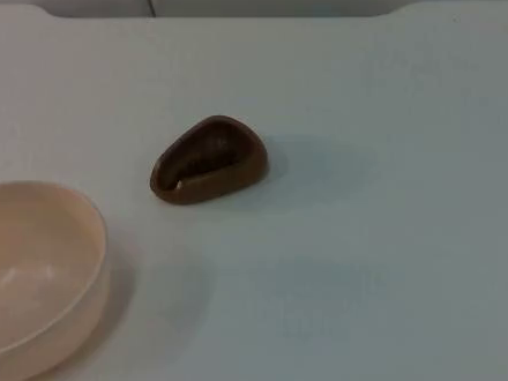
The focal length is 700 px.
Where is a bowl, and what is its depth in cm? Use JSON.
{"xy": [32, 277], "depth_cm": 51.5}
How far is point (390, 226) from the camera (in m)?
0.529
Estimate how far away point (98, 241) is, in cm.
47.6
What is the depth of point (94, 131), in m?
0.623
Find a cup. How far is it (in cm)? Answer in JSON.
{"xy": [209, 159], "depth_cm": 55.6}
